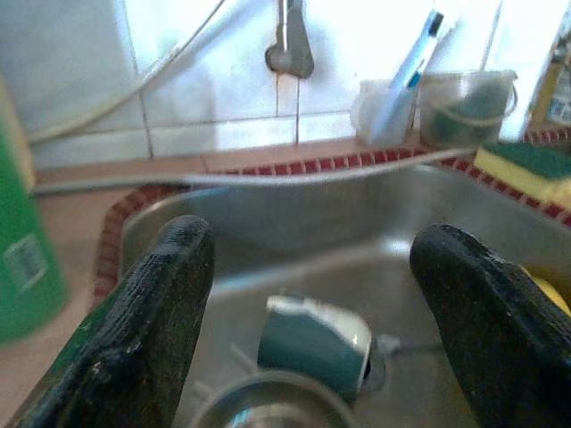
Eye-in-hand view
Report the point-to-point distance between the spot at pixel (12, 280) and the spot at pixel (107, 46). I need it in millimeters. Just the number.
Answer:
270
Would you say the spot at pixel (343, 342) is behind the spot at pixel (51, 153), depth-wise, from the camera's view? Write 1 for yes and 0 for no.
Answer:
0
Looking at this photo, what's the depth of the spot at pixel (12, 280)? I need it in millimeters. Just the number.
Answer:
184
Check whether the distance from the camera to the spot at pixel (107, 46) exceeds 800 millimetres. Write 1 for yes and 0 for no.
Answer:
0
please estimate depth for the spot at pixel (246, 123)
I need it in millimeters. Just the number.
Answer:
450
